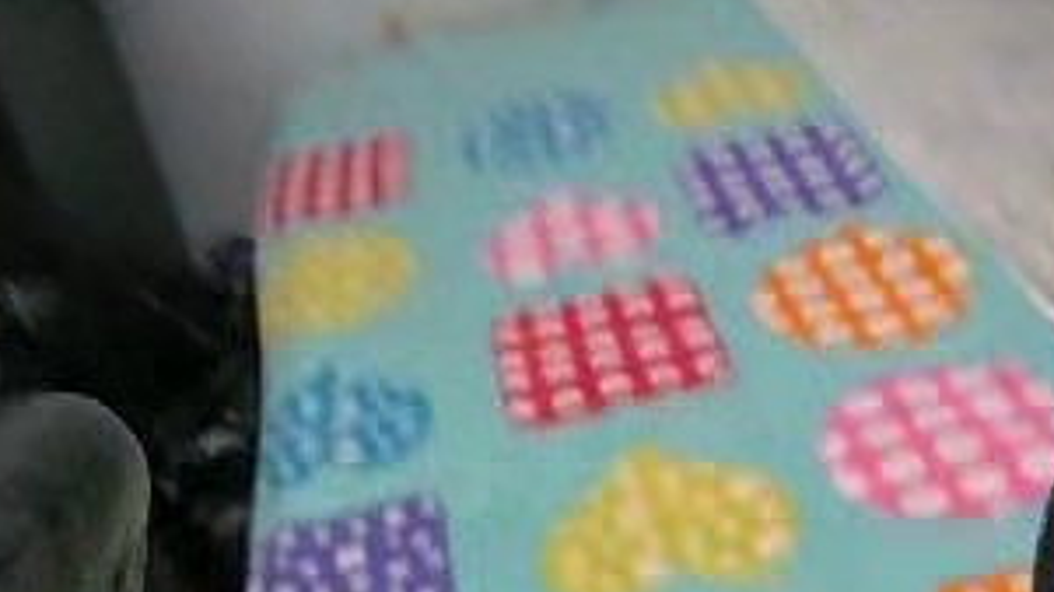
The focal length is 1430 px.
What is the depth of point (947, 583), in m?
0.620
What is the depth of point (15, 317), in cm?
106.1
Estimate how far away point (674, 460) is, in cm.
73.5
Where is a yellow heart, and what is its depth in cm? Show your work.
Pixel: (330, 281)
Endpoints: (259, 297), (410, 267)
Size in pixels = sqrt((410 - 259)**2 + (297 - 267)**2) = 154 px
Physical size ~ 10.7 cm
Depth = focal length * physical size / size in pixels = 1430 * 10.7 / 154 = 99.4 cm
